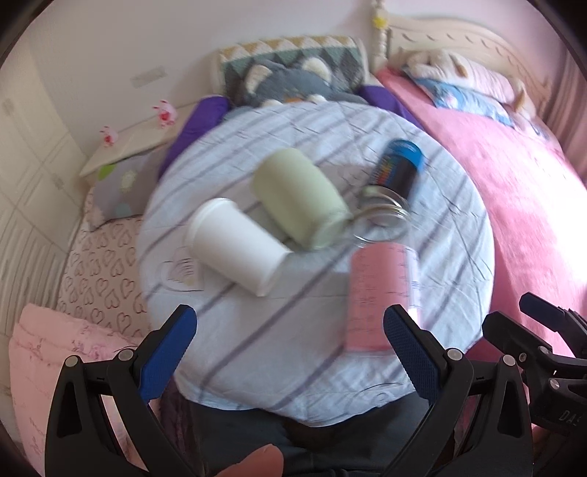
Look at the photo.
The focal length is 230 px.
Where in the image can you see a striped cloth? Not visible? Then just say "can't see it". (x=440, y=228)
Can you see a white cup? Yes.
